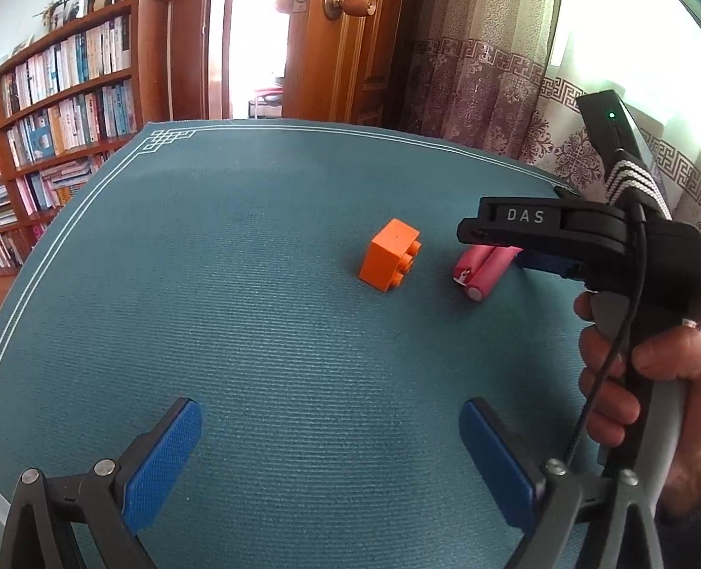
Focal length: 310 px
In camera coordinates, the surface at column 399, row 213 has a depth of 10.2 in.
The estimated depth of the surface at column 341, row 99 from the camera is 22.9 in.
The surface at column 574, row 232 lies at roughly 4.1 in from the camera.
Of the surface at column 472, row 358 and the surface at column 457, row 194, the more remote from the camera is the surface at column 457, row 194.
Measured point to point, the surface at column 457, row 194 and the surface at column 340, row 506 are 12.0 in apart.
Going straight from the surface at column 472, row 358 to the surface at column 574, row 232 covers 3.7 in.
Comparing how far the surface at column 340, row 506 and the surface at column 186, row 290 are from the camera, the nearer is the surface at column 340, row 506.
